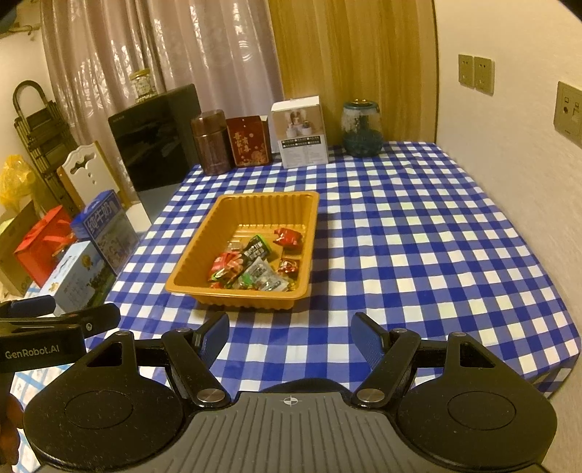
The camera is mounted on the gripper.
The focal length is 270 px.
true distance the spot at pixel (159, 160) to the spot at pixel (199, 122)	36.9 cm.
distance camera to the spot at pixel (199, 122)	70.5 cm.
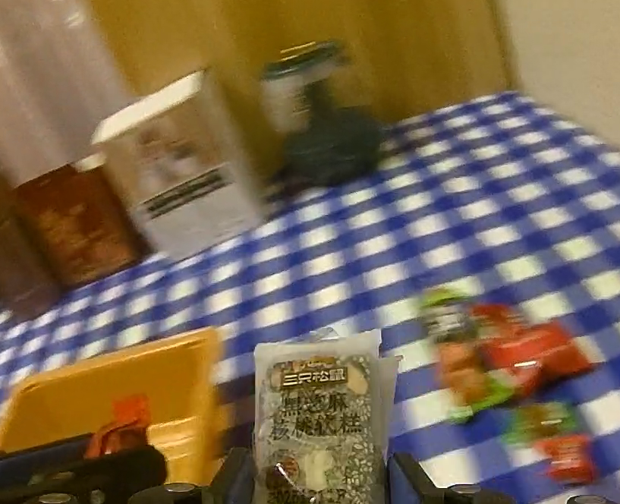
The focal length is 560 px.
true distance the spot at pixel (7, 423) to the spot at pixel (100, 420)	8.4 cm.
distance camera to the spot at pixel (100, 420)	45.3 cm.
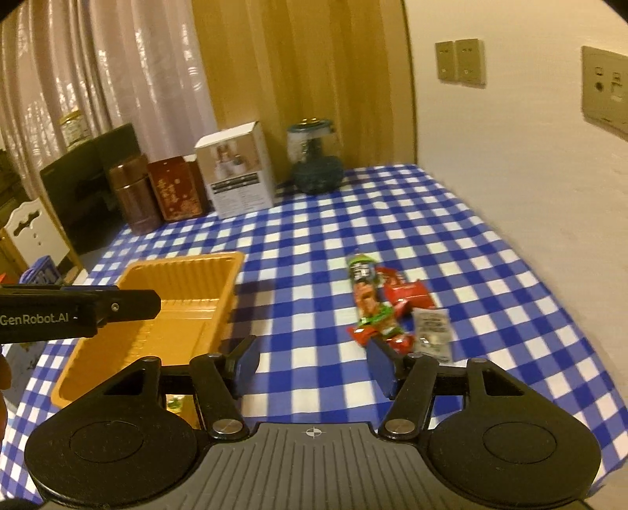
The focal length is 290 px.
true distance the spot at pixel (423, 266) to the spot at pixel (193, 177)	52.6 cm.
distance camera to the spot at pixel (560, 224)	28.0 cm.
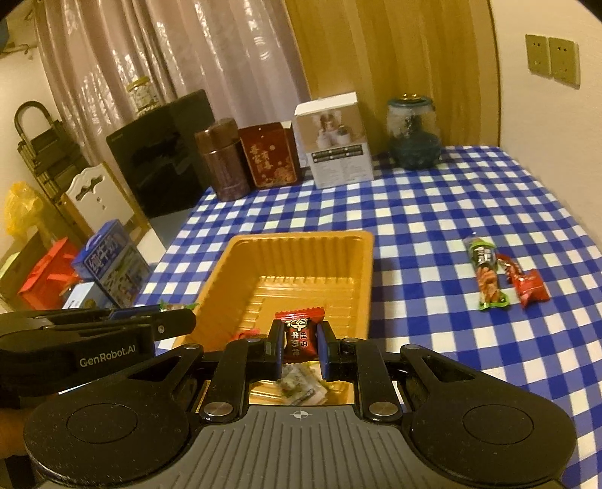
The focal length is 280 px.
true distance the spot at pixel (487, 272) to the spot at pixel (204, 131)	62.2 cm.
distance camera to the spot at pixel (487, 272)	30.5 cm.
